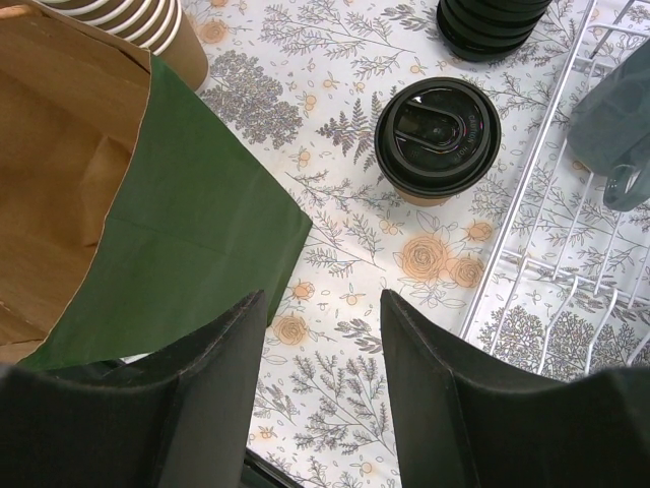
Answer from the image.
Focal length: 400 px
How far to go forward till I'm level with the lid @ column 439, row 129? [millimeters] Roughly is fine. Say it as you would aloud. One hundred sixty-two millimetres.
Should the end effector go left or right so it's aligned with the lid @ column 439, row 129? Right.
